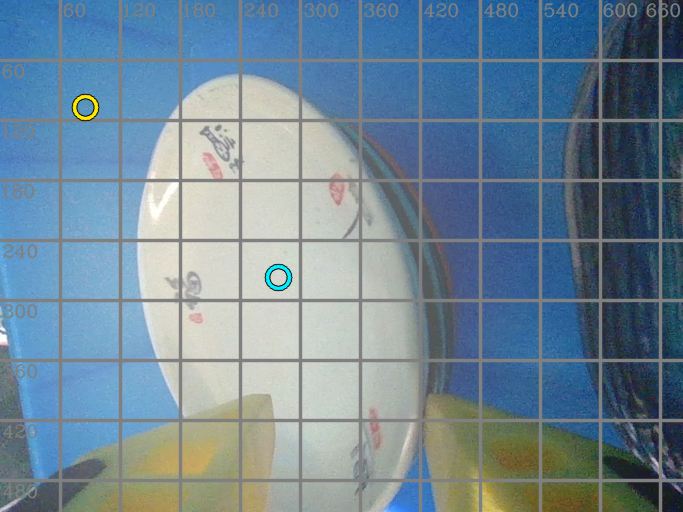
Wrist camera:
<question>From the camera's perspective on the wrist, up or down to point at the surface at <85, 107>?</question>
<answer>Move the hand up.</answer>
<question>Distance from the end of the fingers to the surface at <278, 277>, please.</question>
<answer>About 3 inches.</answer>
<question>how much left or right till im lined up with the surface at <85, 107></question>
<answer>My estimate is 4 inches left.</answer>
